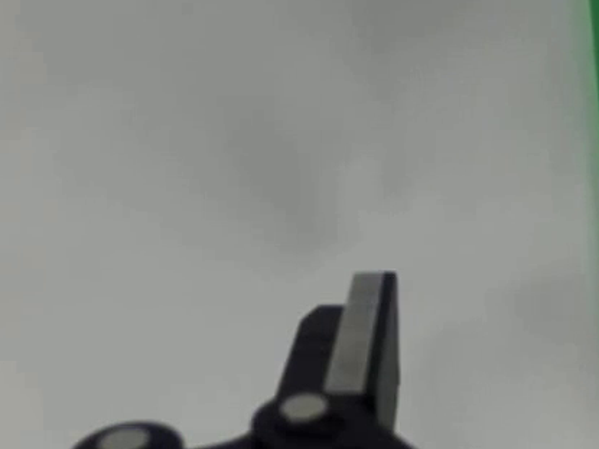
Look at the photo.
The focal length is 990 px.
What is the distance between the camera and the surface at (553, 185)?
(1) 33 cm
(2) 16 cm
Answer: 2
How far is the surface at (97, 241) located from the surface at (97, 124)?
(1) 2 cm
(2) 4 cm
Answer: 1
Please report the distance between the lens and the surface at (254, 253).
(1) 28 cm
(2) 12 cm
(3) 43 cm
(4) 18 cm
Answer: 4
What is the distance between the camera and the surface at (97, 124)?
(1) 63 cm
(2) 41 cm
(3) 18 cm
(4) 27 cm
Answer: 3
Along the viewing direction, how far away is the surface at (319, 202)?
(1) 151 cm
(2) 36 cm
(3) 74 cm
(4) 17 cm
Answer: 4
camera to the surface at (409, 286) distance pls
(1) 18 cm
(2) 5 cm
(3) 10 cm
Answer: 1
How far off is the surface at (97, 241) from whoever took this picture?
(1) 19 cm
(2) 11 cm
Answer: 1
